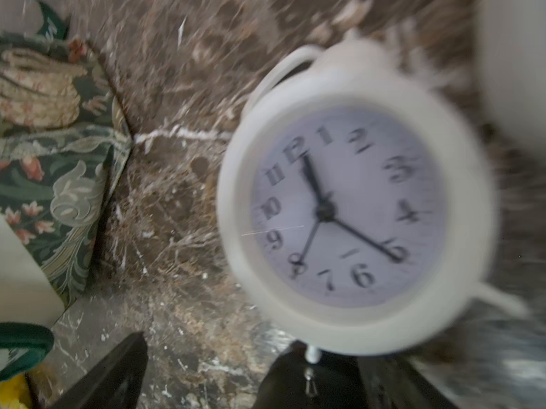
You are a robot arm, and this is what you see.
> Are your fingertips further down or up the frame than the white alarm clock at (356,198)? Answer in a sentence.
The fingertips are further down in the frame.
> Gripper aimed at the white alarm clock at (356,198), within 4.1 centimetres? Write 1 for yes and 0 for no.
0
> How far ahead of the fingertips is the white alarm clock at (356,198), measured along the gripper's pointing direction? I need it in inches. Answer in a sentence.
The approach-axis offset between the TCP and the white alarm clock at (356,198) is 0.3 inches.
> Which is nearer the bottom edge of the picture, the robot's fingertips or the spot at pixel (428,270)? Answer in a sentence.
The robot's fingertips are closer to the bottom edge than the spot at pixel (428,270).
